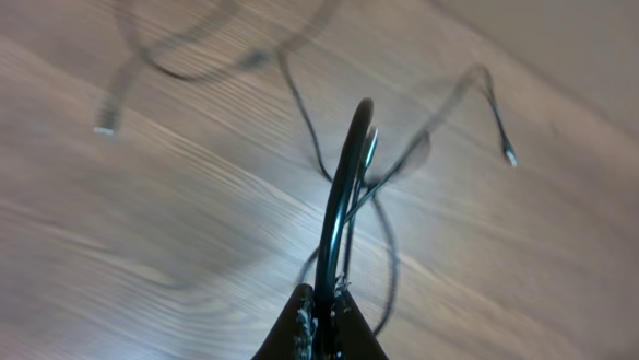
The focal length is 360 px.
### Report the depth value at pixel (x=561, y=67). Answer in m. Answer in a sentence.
The distance from the camera to pixel (x=561, y=67) is 0.568 m.

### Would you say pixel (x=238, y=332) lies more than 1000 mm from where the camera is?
no

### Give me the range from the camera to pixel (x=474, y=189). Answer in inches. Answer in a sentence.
Pixel (x=474, y=189) lies at roughly 21.3 in from the camera.

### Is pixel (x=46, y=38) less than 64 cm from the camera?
yes

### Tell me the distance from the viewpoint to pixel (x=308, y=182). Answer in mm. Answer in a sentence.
From the viewpoint of this photo, pixel (x=308, y=182) is 491 mm away.

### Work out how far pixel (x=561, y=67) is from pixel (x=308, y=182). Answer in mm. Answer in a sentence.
The 3D distance between pixel (x=561, y=67) and pixel (x=308, y=182) comes to 461 mm.

